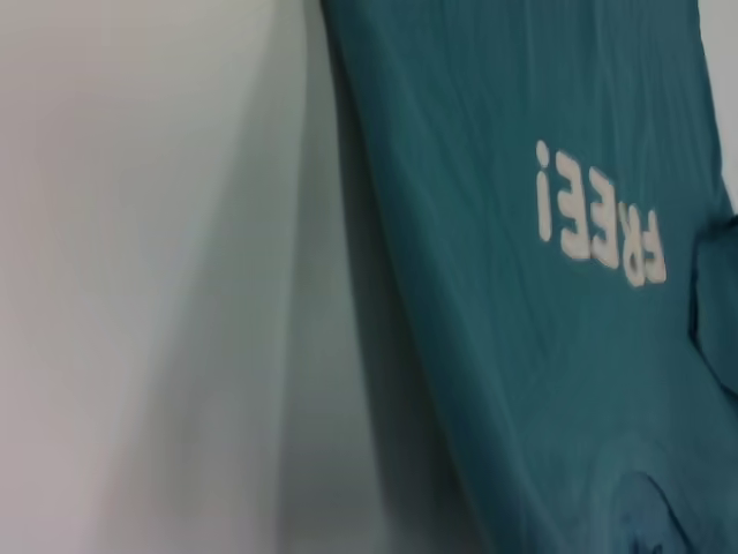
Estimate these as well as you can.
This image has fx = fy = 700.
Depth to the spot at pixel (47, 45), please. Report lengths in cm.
Its depth is about 15.7 cm.
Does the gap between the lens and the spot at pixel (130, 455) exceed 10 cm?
yes
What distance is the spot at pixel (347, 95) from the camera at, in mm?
The depth is 237 mm.
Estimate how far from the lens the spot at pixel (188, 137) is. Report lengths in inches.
It's 7.2 in away.
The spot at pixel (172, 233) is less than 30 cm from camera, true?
yes
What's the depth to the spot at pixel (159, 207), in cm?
It's about 17.2 cm away.
